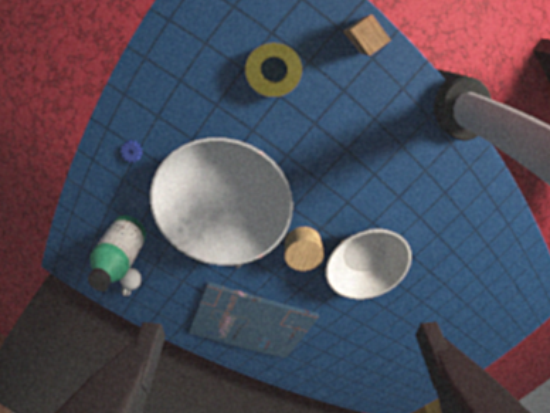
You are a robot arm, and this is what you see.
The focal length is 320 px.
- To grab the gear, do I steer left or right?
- left
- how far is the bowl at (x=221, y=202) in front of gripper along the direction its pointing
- 30.5 centimeters
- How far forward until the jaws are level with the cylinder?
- 27.6 centimeters
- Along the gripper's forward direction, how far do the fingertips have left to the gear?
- 30.3 centimeters
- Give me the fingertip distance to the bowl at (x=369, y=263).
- 40.3 centimeters
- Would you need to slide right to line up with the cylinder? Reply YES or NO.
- YES
